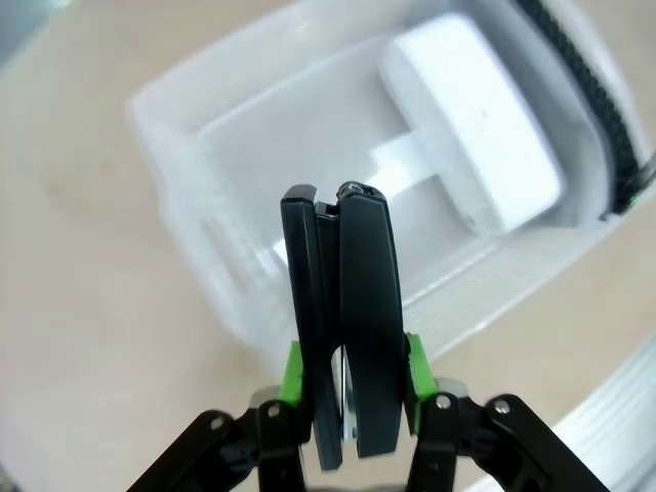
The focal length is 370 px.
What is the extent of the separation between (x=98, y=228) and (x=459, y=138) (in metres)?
0.27

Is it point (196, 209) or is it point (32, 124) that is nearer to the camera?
point (196, 209)

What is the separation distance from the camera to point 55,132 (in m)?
0.25

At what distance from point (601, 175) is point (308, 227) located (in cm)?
17.8

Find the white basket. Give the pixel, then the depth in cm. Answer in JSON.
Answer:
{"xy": [186, 174], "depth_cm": 20.6}

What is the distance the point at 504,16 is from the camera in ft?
0.56

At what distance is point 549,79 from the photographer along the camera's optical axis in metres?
0.17

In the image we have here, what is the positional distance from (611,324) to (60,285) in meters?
0.49

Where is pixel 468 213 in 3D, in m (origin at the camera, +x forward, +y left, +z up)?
(0.237, -0.095, 0.025)

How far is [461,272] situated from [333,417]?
0.564 ft

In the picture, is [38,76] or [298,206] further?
[38,76]

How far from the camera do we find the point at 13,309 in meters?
0.26

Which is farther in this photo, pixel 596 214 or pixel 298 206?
pixel 596 214

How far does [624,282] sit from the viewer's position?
0.27 m

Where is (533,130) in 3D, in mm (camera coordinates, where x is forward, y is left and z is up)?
(187, -120, 71)

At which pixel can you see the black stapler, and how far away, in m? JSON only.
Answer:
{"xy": [354, 297], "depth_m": 0.116}

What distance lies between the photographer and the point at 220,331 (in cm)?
26.3

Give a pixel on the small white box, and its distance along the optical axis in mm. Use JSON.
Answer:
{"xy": [472, 174], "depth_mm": 196}

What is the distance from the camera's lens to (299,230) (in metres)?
0.11

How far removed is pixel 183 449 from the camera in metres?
0.08
